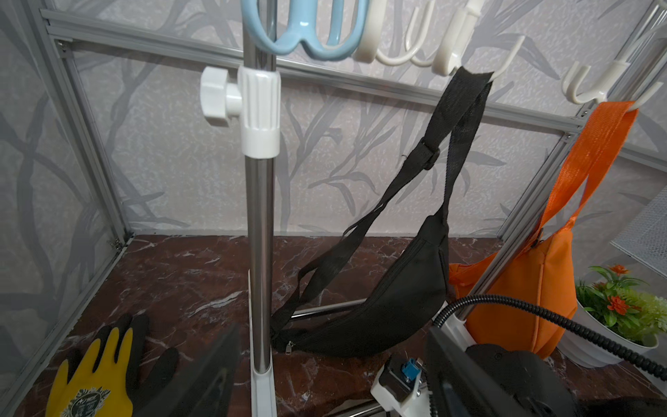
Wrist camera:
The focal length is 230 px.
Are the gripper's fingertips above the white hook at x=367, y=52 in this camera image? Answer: no
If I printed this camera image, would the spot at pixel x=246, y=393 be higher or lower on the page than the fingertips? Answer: lower
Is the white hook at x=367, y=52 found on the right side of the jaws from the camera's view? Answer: yes
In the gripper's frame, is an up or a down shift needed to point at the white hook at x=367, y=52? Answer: up
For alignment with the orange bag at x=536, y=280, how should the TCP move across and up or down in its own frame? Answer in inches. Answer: 11.7 in to the right, 6.0 in down
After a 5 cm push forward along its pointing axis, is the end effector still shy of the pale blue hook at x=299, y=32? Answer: yes
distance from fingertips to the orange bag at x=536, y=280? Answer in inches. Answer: 15.2 in
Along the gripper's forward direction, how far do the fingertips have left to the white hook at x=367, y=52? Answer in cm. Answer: 9.1 cm
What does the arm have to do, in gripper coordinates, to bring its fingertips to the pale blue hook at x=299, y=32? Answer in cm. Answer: 1.8 cm to the left, 11.1 cm up, 9.5 cm forward
